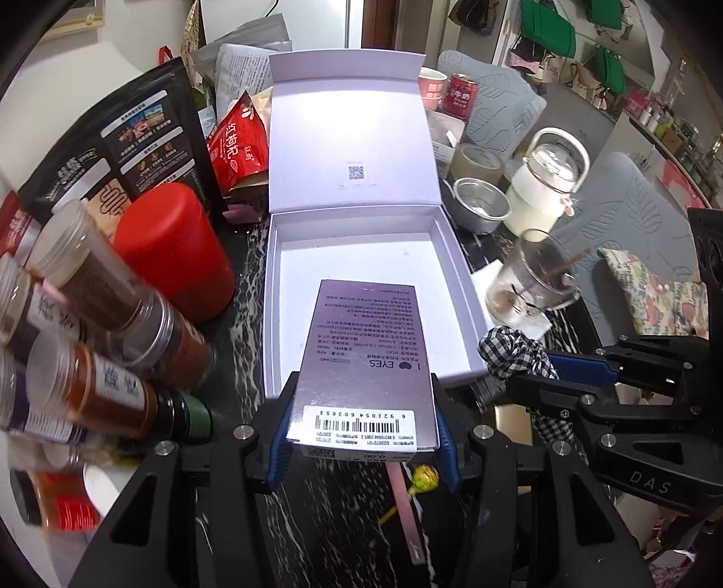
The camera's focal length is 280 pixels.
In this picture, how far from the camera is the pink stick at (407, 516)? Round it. 21 cm
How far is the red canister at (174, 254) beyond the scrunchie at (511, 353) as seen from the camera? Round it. 8 cm
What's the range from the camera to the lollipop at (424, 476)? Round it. 22 cm
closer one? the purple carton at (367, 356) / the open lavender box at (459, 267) the purple carton
